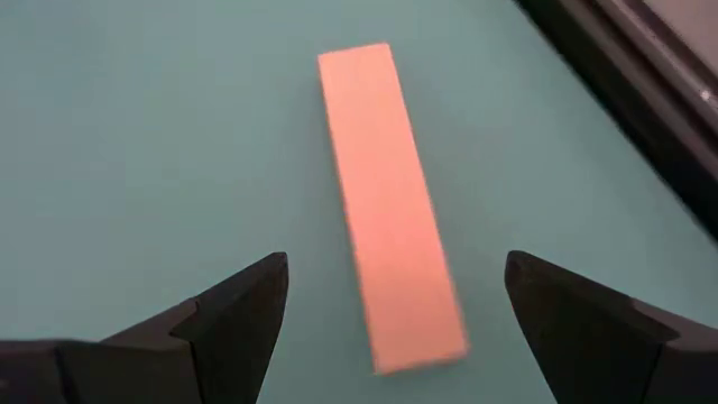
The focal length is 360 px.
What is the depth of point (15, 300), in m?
0.137
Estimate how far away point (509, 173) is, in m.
0.149
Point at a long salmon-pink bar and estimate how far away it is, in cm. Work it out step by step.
Location: (393, 202)
Edge pixels: (362, 48), (422, 365)
Span in the image = sqrt((422 - 362)^2 + (365 - 48)^2) = 323 px
Physical span ≈ 12.1 cm
Distance = focal length * physical span / span in the image = 360 * 12.1 / 323 = 13.5 cm
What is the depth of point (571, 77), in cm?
16.2
